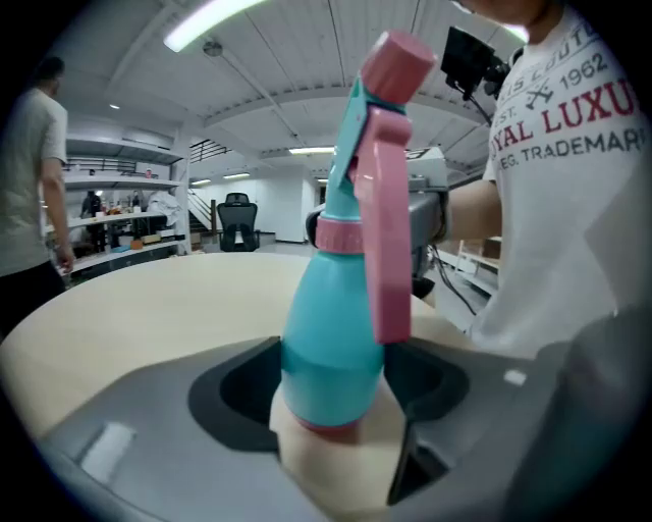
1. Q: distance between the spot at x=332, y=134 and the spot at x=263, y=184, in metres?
I get 3.16 m.
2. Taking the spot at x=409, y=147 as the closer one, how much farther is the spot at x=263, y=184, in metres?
1.97 m behind.
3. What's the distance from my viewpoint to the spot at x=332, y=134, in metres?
Estimated at 2.73 m.
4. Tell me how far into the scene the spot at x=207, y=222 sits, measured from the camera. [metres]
Looks like 4.85 m.
